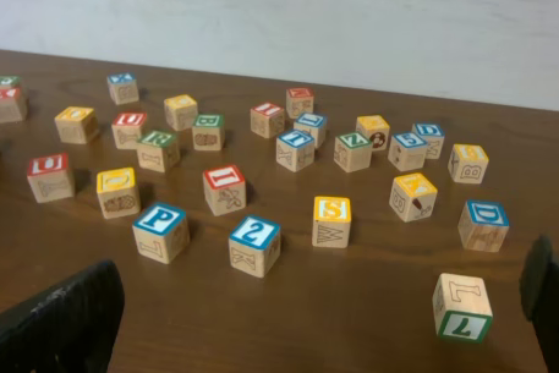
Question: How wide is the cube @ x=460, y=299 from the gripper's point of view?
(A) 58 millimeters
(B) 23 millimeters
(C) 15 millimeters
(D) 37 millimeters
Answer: D

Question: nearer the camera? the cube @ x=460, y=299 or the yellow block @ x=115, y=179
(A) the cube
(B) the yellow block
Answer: A

